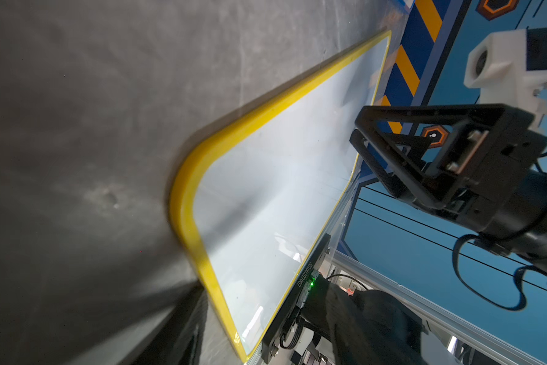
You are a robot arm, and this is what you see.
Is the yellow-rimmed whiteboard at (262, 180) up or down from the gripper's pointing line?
Up.
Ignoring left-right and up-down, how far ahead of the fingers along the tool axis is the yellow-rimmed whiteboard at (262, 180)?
About 1.2in.
